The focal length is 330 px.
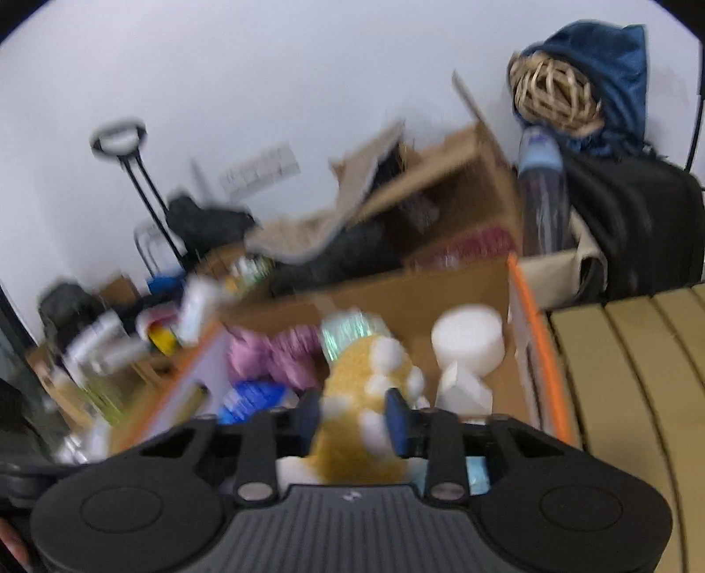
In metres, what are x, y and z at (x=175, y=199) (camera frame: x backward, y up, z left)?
(-0.704, 0.304, 0.450)

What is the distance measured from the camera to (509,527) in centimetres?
4.4

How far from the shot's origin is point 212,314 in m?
0.371

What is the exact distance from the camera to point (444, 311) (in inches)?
11.19

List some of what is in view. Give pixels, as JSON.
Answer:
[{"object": "yellow plush", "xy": [368, 396]}]

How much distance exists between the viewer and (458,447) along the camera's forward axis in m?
0.075

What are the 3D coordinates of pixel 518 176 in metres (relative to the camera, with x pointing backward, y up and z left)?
(-0.371, 0.191, -0.222)

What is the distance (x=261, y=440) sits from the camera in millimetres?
76

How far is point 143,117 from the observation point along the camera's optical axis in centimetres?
74.8

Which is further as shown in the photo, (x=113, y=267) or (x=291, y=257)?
(x=113, y=267)

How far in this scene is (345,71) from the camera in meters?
0.614

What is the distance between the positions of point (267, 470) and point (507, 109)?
81.7 cm

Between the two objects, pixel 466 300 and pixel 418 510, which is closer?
pixel 418 510

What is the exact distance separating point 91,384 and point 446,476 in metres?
0.555

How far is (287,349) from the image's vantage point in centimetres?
30.6

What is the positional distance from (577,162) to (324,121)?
1.984ft

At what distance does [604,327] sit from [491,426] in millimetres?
227

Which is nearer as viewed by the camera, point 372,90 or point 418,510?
point 418,510
